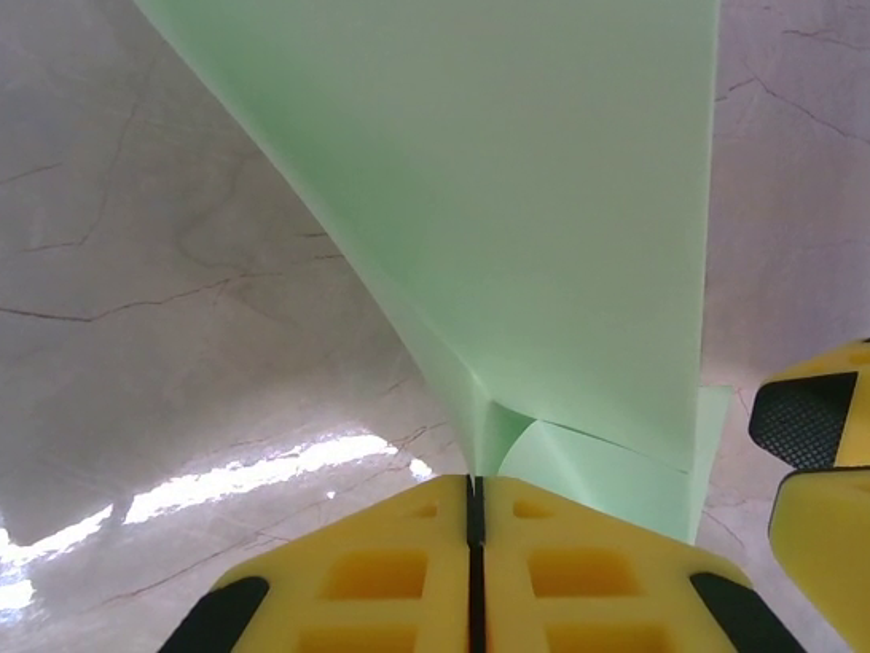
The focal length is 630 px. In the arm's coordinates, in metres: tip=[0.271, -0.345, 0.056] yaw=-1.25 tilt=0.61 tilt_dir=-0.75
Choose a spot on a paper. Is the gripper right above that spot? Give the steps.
Paper: at (477, 88)
Going straight down, the gripper lands at: (375, 421)
Gap right in the picture ≈ 0.023 m
Gap up in the picture ≈ 0.065 m
Picture right, in the arm's axes = (cos(yaw), sin(yaw)) = (cos(-1.25), sin(-1.25)) = (0.315, -0.949)
Picture up, in the arm's axes = (-sin(yaw), cos(yaw)) = (0.949, 0.315)
Move = gap right × picture right + gap up × picture up = 0.023 × (0.315, -0.949) + 0.065 × (0.949, 0.315) = (0.069, -0.001) m
Target = tip + move = (0.271, -0.345) + (0.069, -0.001) = (0.340, -0.346) m
Length of the move = √(0.069² + (-0.001)²) = 0.069 m
Lined up (within 0.02 m)? 0.069 ≥ 0.02, so no
